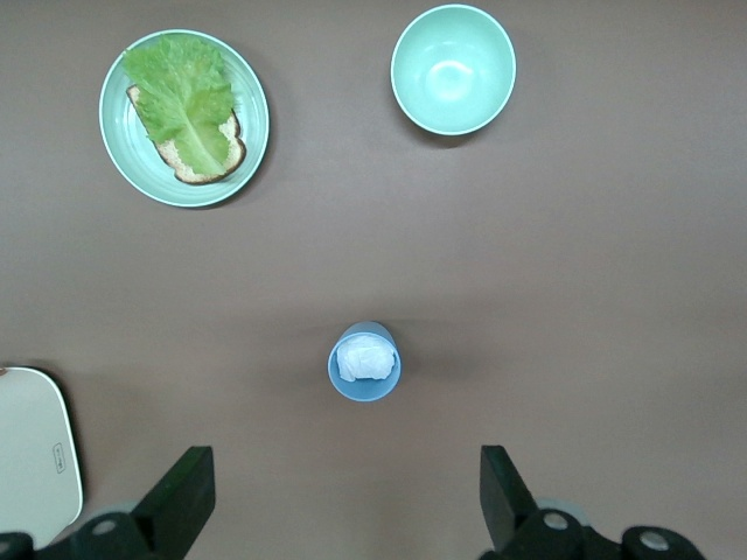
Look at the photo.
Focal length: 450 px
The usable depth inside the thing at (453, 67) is 3.7 cm.
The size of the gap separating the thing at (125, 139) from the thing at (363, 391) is 21.2 cm.
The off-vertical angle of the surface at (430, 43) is 59 deg.
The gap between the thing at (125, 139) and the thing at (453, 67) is 14.7 cm.
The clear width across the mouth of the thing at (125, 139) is 18.5 cm.
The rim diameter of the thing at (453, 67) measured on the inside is 12.7 cm.
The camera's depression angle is 81 deg.
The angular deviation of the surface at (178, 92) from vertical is 86 deg.
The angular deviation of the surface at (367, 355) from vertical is 76 deg.
